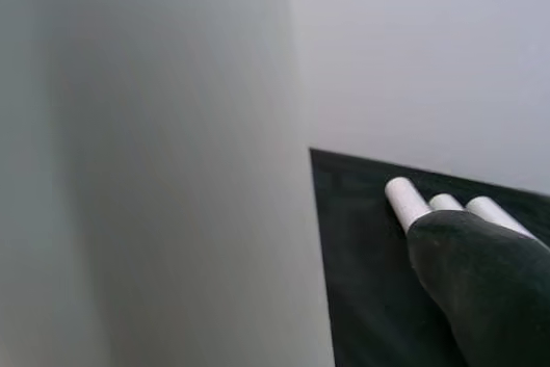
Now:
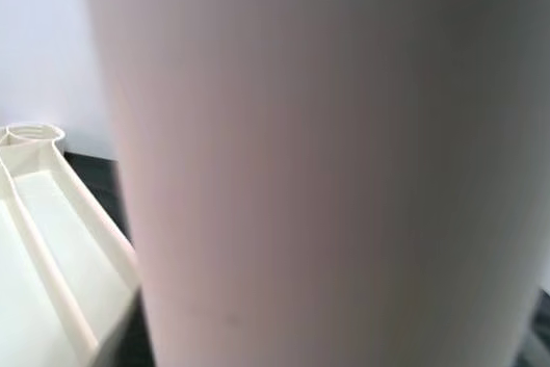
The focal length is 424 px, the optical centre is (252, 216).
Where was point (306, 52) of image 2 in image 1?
out of view
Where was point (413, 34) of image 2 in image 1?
out of view
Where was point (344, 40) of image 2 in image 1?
out of view
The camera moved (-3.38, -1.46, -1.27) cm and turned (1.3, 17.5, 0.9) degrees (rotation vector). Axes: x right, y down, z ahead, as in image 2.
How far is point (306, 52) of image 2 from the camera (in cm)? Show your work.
Same point in image 1: out of view, so can't triangulate
Depth by eye ≈ 4.3 cm
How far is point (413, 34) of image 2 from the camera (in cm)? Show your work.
Same point in image 1: out of view, so can't triangulate
Depth by eye ≈ 4.2 cm
